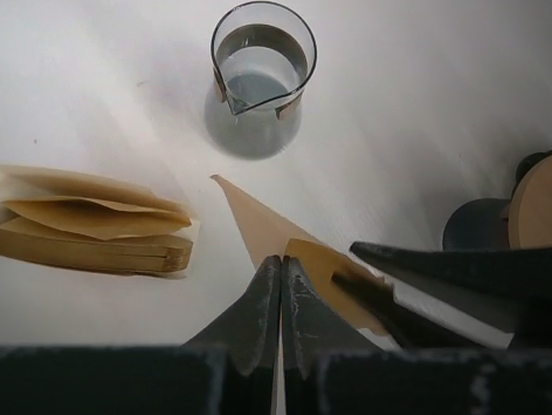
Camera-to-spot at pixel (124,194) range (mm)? Roughly 331 millimetres.
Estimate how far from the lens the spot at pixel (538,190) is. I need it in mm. It's roughly 301 millimetres from the lens.
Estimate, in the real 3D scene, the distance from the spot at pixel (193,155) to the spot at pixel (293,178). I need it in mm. Close to 96 millimetres.
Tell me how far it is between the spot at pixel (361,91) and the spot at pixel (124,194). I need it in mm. Roughly 251 millimetres in a straight line.
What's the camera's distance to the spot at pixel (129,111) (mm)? Looks like 422 millimetres.
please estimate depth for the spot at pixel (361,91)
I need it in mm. Around 451 millimetres.
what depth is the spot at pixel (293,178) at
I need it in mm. Approximately 431 millimetres.
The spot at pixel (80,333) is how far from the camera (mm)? About 391 millimetres.
